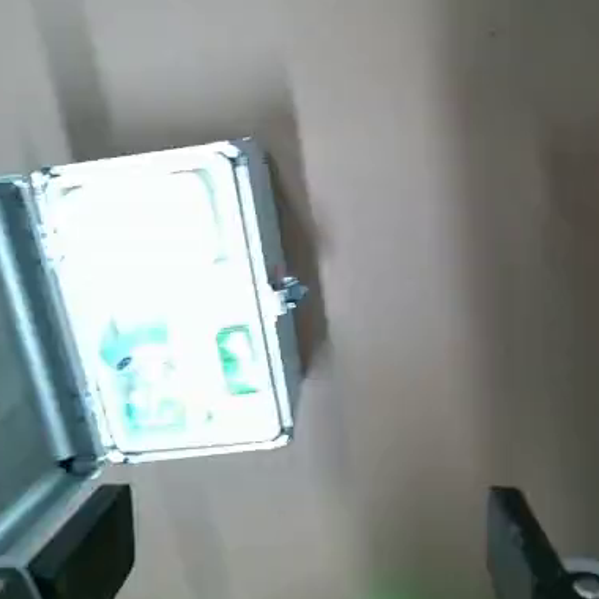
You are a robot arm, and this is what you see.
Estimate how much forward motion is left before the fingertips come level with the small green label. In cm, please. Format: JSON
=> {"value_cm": 35.7}
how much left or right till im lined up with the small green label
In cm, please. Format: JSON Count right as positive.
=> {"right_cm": -8.9}
